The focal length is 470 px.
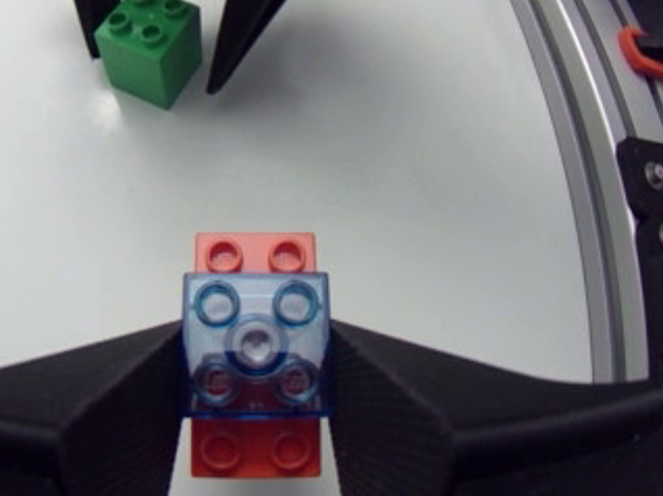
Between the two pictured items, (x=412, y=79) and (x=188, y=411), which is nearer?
(x=188, y=411)

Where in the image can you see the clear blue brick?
[258, 328]

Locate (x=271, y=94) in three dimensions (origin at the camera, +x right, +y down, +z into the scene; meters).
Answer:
(-0.026, -0.068, 0.202)

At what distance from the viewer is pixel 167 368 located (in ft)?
0.263

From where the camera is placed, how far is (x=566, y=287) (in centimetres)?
21.2

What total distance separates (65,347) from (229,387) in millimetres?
102

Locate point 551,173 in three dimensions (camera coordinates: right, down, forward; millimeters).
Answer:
(117, -36, 227)

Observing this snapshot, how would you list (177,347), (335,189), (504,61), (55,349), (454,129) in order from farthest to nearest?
(504,61) → (454,129) → (335,189) → (55,349) → (177,347)

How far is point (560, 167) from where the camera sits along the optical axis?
0.230 m

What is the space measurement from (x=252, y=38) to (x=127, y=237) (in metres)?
0.091

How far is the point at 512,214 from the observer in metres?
0.215

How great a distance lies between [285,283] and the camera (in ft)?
0.338

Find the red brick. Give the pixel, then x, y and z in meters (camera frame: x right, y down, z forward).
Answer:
[256,256], at (-0.019, 0.002, 0.118)

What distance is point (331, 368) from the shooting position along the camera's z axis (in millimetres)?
95

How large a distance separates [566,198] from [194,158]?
18.5 cm

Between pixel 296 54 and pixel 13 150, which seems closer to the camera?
pixel 13 150

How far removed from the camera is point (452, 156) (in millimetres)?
215

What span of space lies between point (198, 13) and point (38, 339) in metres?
0.144

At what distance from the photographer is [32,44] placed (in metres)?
0.182
